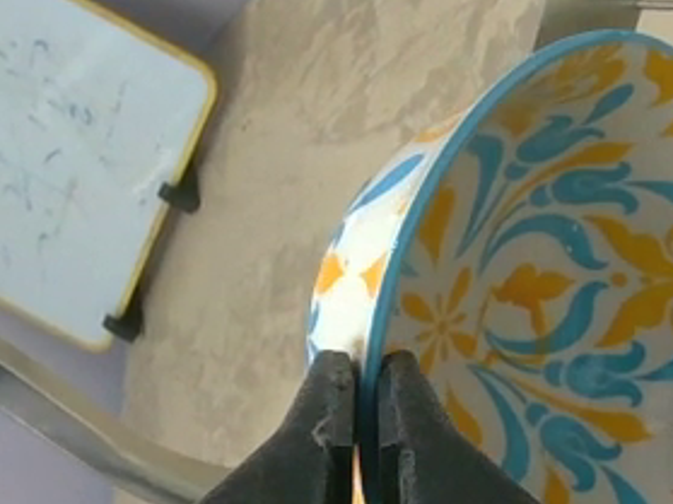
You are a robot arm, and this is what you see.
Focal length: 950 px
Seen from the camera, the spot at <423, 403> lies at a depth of 11.6 cm.
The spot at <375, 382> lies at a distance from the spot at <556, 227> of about 8.2 cm.
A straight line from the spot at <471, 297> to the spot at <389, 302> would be 5.6 cm long.
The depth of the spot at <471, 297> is 19.2 cm.
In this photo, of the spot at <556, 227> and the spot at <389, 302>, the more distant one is the spot at <556, 227>.
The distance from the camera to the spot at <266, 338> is 56.9 cm.
